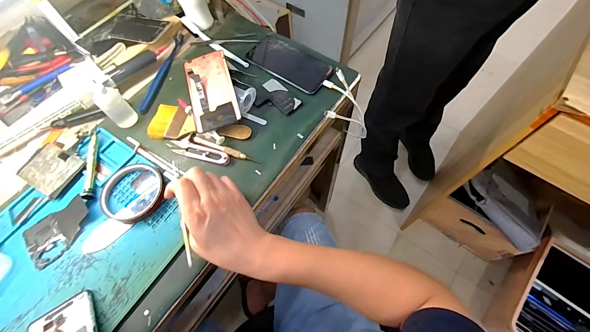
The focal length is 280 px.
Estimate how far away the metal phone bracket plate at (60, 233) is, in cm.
37.9
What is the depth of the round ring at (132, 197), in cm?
40.0
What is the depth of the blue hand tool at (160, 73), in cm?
50.6
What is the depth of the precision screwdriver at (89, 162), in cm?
42.0
